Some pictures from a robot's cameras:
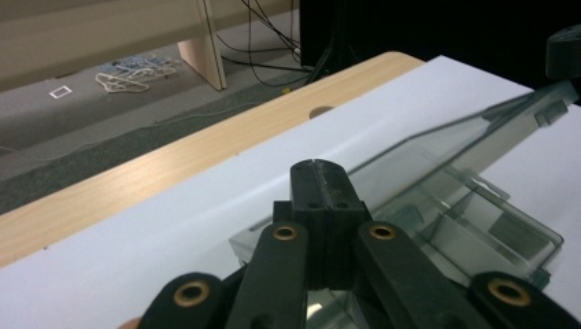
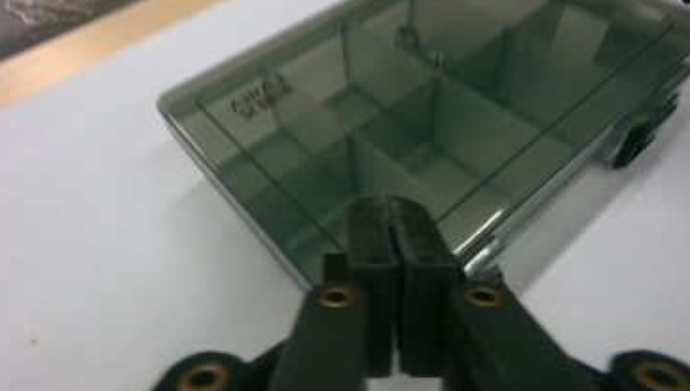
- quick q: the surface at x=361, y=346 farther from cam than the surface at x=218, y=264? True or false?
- false
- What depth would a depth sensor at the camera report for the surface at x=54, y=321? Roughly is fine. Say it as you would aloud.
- one hundred sixty-eight millimetres
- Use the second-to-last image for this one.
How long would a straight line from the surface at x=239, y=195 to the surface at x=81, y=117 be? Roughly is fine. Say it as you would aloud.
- one thousand seven hundred fifty-four millimetres
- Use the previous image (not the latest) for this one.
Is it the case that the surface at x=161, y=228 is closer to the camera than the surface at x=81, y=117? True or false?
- true
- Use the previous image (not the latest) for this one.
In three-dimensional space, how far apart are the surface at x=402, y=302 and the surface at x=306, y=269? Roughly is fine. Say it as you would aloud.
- nineteen millimetres
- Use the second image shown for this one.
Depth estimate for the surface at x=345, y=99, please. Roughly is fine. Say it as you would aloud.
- two hundred twenty-three millimetres
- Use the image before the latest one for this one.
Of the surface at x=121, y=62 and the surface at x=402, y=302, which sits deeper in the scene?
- the surface at x=121, y=62
